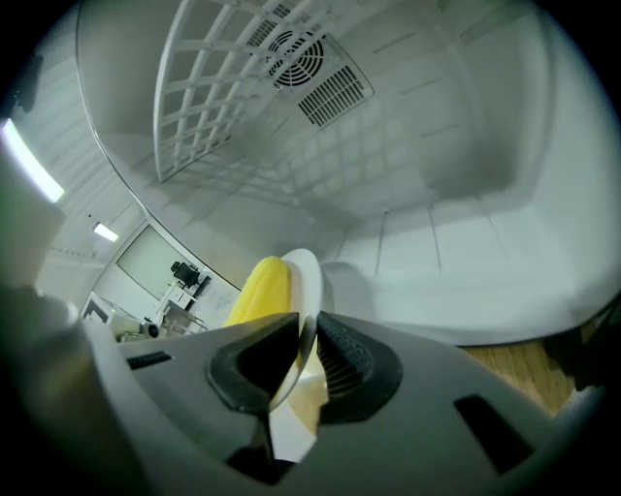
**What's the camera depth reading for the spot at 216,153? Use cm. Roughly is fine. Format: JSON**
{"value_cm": 20}

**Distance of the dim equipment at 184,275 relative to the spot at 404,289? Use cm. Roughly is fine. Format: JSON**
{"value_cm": 534}

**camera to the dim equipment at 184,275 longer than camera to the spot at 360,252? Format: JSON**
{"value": true}

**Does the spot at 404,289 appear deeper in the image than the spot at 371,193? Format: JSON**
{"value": false}

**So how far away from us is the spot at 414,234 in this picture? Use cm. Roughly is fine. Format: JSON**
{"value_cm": 15}

